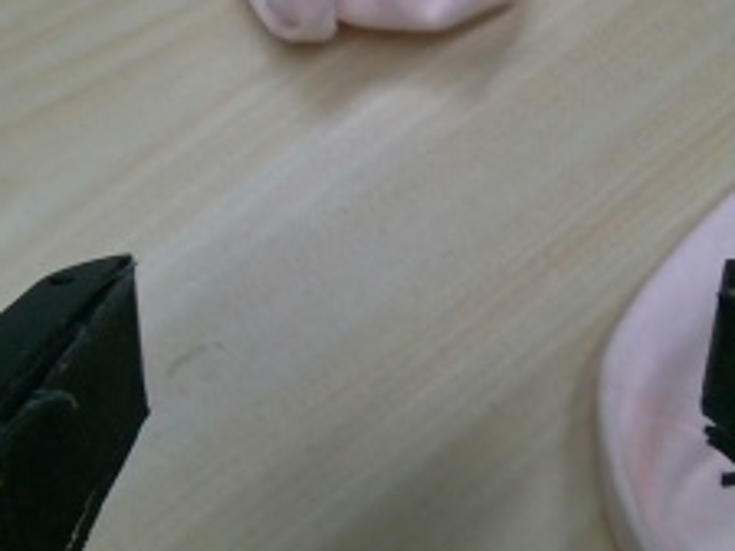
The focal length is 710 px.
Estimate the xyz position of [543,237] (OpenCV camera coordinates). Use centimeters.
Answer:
(3.8, -0.8, 15.6)

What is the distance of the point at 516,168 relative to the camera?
0.535 feet

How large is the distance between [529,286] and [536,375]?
0.063 feet

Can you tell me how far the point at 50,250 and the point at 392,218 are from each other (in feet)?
0.244

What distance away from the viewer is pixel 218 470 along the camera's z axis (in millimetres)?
137

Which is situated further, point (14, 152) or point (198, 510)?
point (14, 152)

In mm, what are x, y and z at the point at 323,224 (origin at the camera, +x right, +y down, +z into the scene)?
(-10, -11, 157)

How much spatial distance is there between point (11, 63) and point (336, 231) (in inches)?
3.62

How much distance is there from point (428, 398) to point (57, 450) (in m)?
0.084

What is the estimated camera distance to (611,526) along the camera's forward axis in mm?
134

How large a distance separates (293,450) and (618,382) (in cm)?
6.6

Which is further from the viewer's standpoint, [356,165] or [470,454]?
[356,165]

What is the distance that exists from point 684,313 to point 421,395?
0.058 m

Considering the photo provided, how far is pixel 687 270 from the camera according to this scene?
15.3cm

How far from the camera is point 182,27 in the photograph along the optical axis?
6.97 inches

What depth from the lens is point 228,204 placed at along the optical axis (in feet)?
0.519

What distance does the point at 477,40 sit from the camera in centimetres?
17.7

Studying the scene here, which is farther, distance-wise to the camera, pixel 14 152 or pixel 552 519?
pixel 14 152

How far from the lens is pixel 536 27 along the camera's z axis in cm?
17.9

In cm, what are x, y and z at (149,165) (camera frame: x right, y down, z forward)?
(-5.0, -2.5, 16.2)

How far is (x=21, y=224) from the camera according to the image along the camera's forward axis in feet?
0.511
